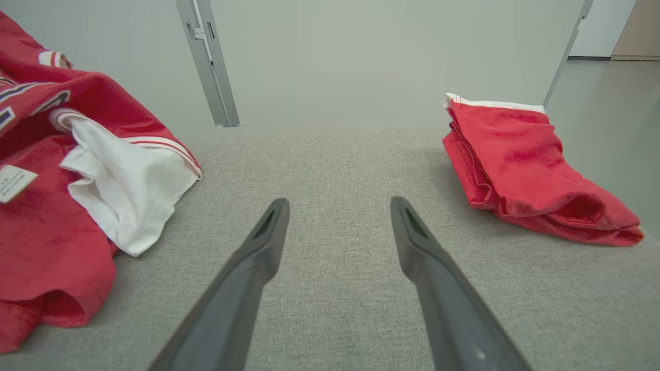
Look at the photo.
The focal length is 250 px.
Check whether the surface at x=418, y=69 lies at a greater depth than the surface at x=569, y=287. yes
Check whether the surface at x=541, y=62 lies at a greater depth than the surface at x=207, y=180. yes
Check whether the surface at x=343, y=78 lies at a greater depth than the surface at x=468, y=146. yes
Compute the depth of the surface at x=606, y=305 in camera coordinates. 169 millimeters
Can you estimate how far the surface at x=541, y=62 is from the surface at x=418, y=69? 378 millimeters
